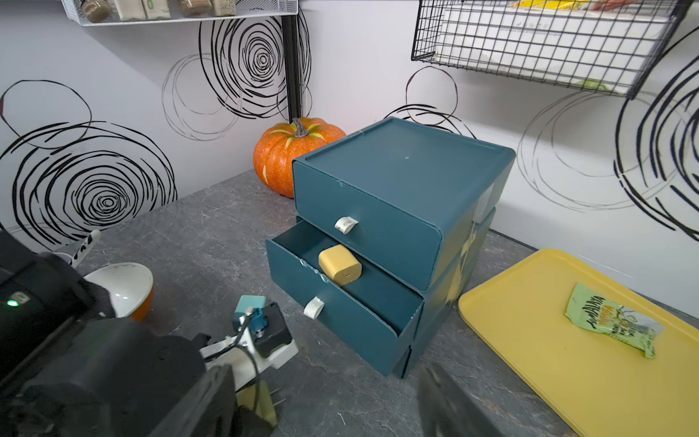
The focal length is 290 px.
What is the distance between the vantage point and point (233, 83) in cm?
72.9

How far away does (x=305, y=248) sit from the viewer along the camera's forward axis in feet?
1.32

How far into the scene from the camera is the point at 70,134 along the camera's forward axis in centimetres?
51.4

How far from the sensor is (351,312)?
0.960 ft

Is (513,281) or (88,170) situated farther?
(88,170)

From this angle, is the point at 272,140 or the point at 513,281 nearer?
the point at 513,281

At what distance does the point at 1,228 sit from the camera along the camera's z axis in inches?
19.05

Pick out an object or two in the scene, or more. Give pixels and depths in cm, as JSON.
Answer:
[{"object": "basket", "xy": [548, 41], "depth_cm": 34.4}]

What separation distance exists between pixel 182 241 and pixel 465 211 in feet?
1.69

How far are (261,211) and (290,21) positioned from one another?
50.6 cm

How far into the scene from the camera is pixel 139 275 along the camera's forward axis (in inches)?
16.22

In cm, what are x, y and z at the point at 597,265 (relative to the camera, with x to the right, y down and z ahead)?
(44.2, 7.8, 56.2)

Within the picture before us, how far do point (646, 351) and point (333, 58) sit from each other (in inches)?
31.16

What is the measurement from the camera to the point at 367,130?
40.8 cm

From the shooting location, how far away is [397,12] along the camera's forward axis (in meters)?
0.62

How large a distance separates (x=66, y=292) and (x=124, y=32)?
58.0cm

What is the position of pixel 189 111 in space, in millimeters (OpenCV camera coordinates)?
(-392, -243, 671)

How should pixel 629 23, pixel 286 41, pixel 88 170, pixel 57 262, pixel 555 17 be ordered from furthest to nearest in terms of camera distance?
pixel 286 41 → pixel 88 170 → pixel 555 17 → pixel 629 23 → pixel 57 262
